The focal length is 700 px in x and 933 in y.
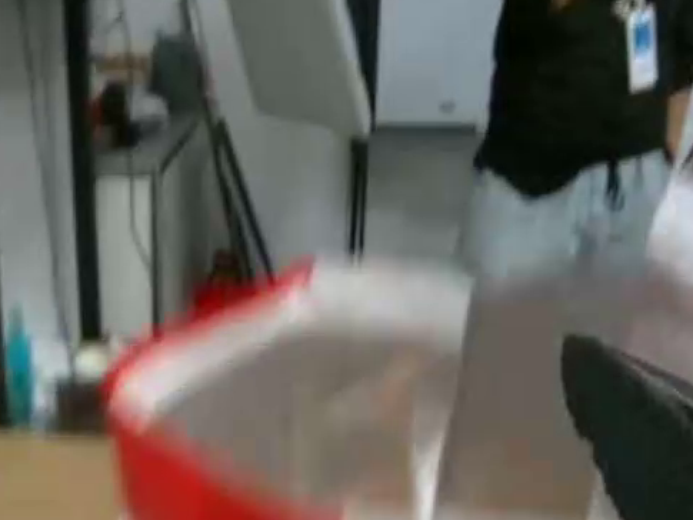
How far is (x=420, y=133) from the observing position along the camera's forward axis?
2690 millimetres

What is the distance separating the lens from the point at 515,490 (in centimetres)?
45.2

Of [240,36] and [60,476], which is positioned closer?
[60,476]

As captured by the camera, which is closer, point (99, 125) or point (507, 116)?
point (507, 116)

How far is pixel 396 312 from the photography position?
1.337 feet

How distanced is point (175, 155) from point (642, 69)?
133.8cm

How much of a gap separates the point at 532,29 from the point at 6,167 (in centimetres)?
103.5

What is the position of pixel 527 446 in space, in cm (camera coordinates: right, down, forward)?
(11.0, 8.7, 44.6)

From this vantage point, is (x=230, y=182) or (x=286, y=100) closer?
(x=286, y=100)

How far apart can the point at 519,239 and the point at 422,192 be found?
128.8cm

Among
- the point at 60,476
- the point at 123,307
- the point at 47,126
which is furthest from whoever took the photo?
the point at 123,307

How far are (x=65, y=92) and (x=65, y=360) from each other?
41.0 centimetres

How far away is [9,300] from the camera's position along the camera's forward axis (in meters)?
1.11

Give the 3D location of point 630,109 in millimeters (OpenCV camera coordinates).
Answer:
(566, -224, 1549)

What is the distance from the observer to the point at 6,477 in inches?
28.76

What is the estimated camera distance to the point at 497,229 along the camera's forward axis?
5.159ft

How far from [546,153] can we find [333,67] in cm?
49.9

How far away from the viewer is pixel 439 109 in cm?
268.5

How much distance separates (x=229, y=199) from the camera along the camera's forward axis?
110.84 inches

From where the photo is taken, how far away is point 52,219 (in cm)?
130.3

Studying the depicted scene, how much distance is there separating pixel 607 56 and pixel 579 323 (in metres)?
1.20

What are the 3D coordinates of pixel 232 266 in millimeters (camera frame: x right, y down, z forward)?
(-508, 20, 3018)

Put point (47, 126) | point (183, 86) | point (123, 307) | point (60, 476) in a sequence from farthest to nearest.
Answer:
point (183, 86), point (123, 307), point (47, 126), point (60, 476)
